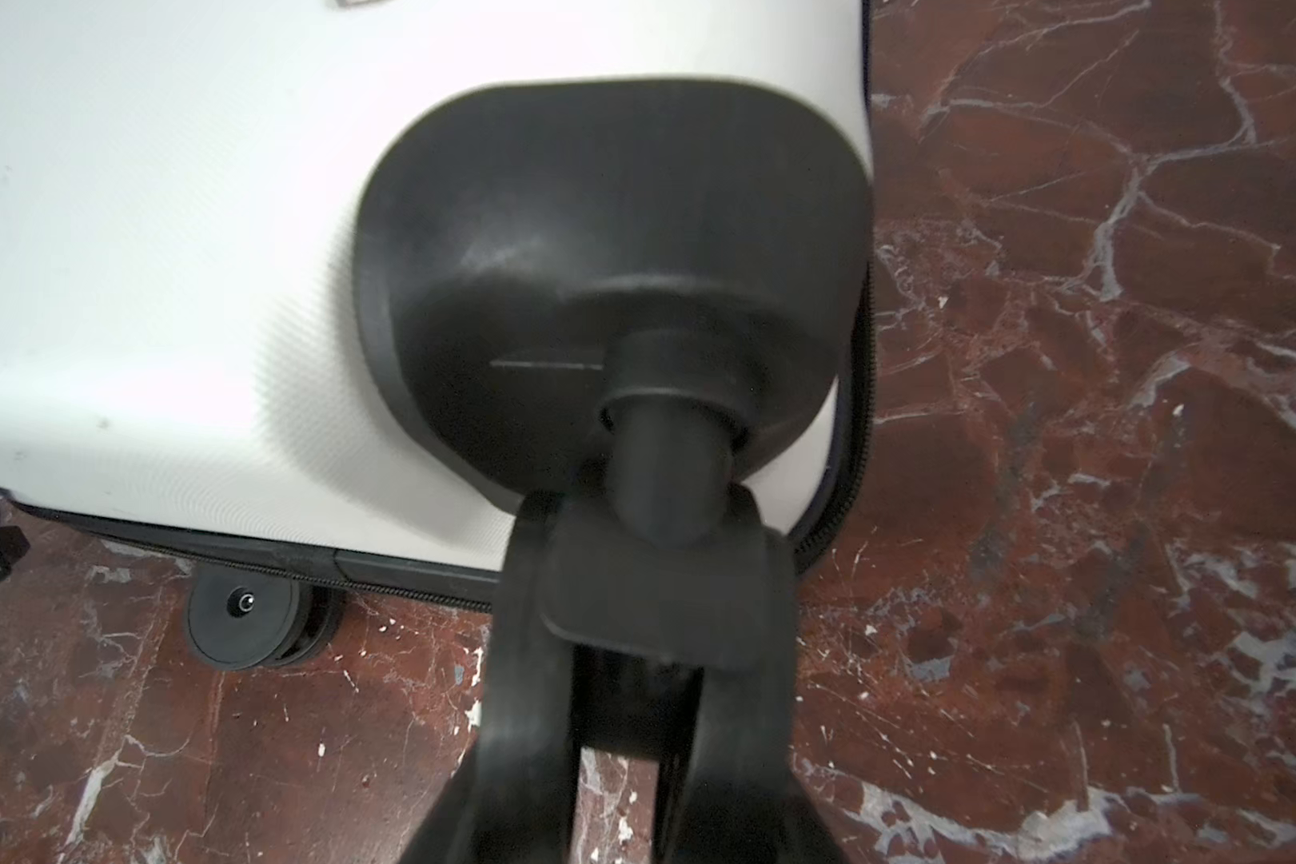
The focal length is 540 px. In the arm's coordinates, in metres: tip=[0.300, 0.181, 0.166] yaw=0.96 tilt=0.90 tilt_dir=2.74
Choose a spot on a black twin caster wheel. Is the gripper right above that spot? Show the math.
Black twin caster wheel: at (257, 618)
Going straight down, the gripper lands at: (607, 754)
Offset right in the picture ≈ -0.198 m
Offset up in the picture ≈ 0.040 m
Picture right, in the arm's axes = (cos(yaw), sin(yaw)) = (cos(0.96), sin(0.96)) = (0.574, 0.819)
Picture up, in the arm's axes = (-sin(yaw), cos(yaw)) = (-0.819, 0.574)
Move = offset right × picture right + offset up × picture up = -0.198 × (0.574, 0.819) + 0.040 × (-0.819, 0.574) = (-0.146, -0.139) m
Goal = tip + move = (0.300, 0.181) + (-0.146, -0.139) = (0.154, 0.042) m
Distance to move = √((-0.146)² + (-0.139)²) = 0.202 m
Lined up (within 0.02 m)? 0.202 ≥ 0.02, so no
